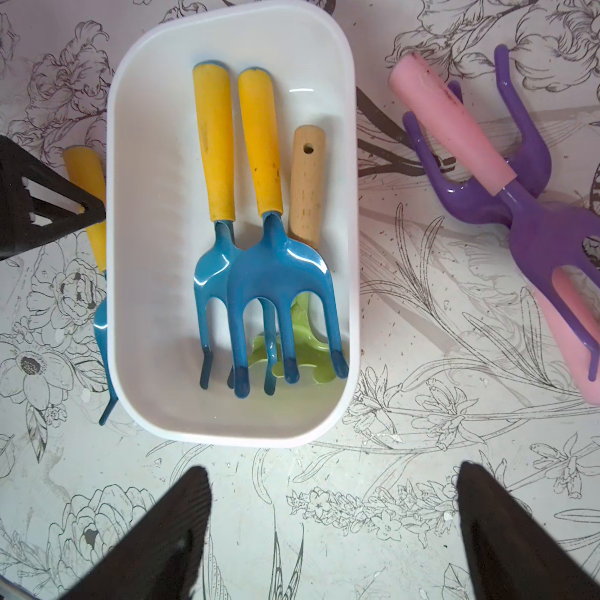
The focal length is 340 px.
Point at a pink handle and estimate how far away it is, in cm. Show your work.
Pixel: (417, 84)
Endpoints: (398, 63), (505, 186)
Span in pixels = √((505 − 398)² + (186 − 63)²) = 163 px
Actual span ≈ 9.8 cm
Depth = focal length × actual span / span in pixels = 340 × 9.8 / 163 = 20.4 cm
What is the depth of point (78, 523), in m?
0.299
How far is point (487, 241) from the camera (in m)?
0.232
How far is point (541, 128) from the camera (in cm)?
22.6
